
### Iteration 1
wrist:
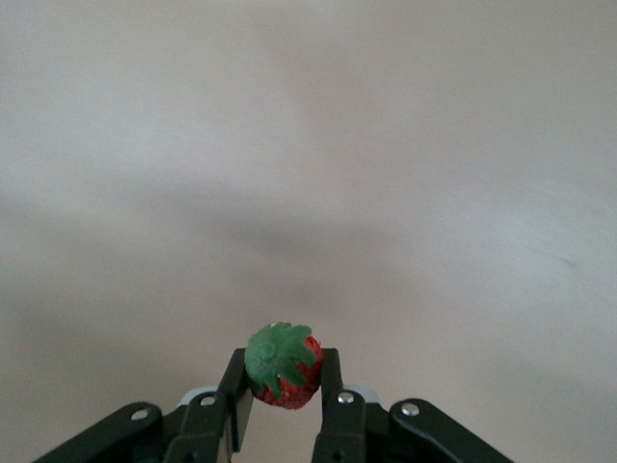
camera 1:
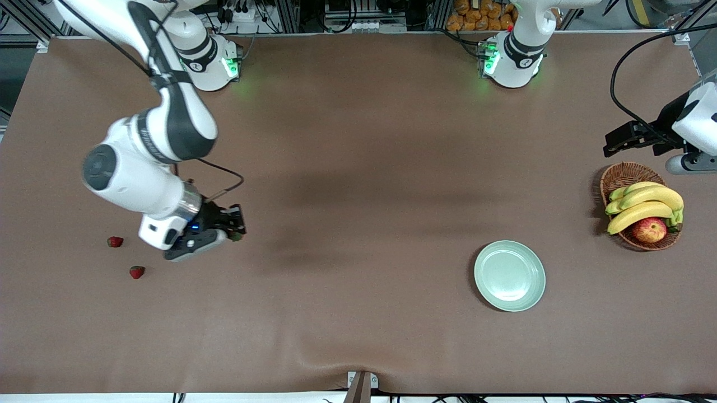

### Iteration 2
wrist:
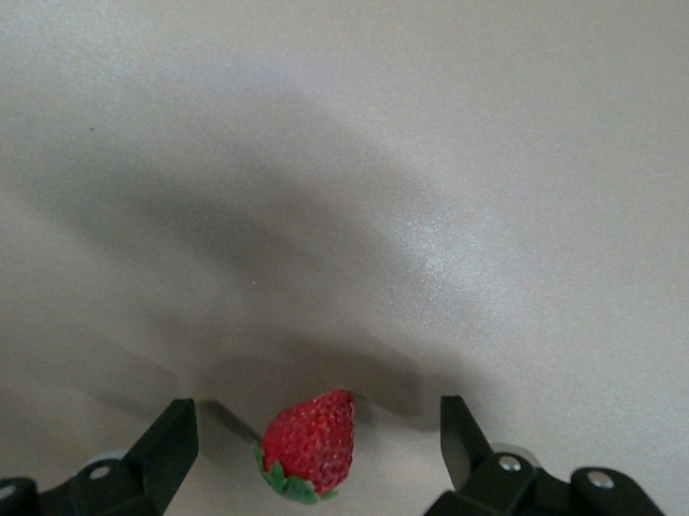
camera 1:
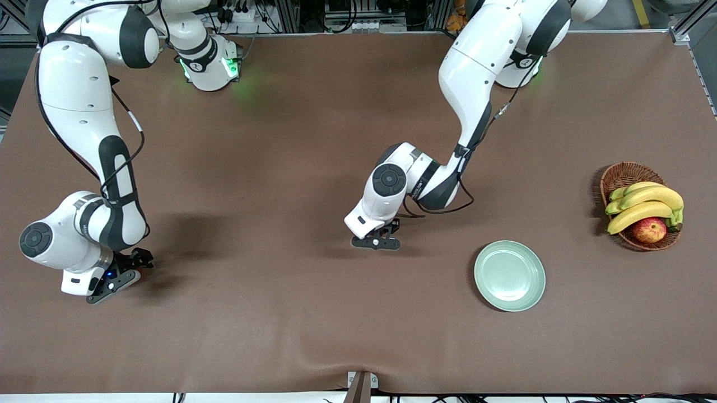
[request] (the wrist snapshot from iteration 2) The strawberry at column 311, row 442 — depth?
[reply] Approximately 12.7 cm.

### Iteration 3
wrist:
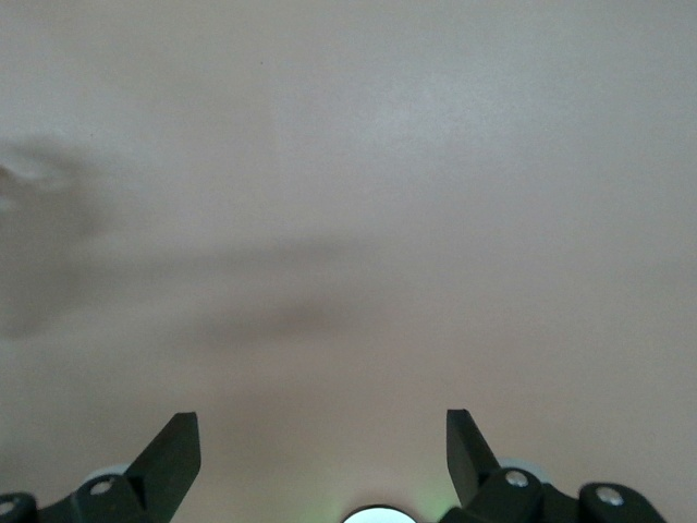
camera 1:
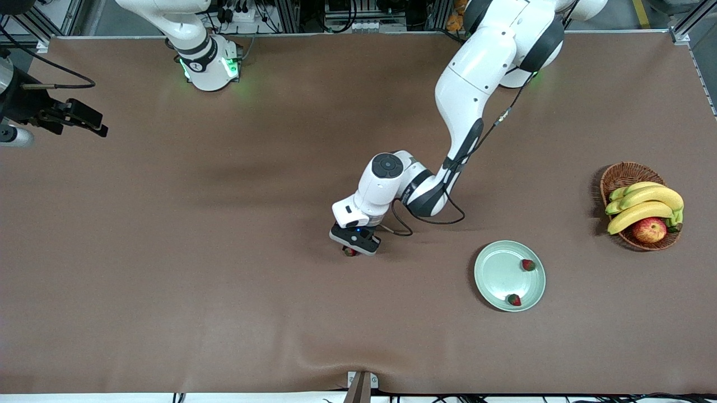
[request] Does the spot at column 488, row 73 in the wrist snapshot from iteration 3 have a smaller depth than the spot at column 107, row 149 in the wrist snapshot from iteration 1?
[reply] No.
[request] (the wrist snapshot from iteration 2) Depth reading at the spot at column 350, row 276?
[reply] Approximately 14.4 cm.
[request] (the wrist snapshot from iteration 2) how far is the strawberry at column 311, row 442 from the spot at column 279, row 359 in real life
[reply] Approximately 3.2 cm.
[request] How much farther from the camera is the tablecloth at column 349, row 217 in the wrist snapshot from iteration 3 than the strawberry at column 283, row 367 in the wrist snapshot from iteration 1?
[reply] 43.4 cm.
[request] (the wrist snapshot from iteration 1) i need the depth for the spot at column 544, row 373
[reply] Approximately 30.8 cm.
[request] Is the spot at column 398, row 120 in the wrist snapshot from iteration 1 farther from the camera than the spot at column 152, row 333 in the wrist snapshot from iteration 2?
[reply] Yes.
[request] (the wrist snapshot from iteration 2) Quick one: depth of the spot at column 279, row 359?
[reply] Approximately 14.7 cm.
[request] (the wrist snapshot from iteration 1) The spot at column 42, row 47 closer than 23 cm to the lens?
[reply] No.
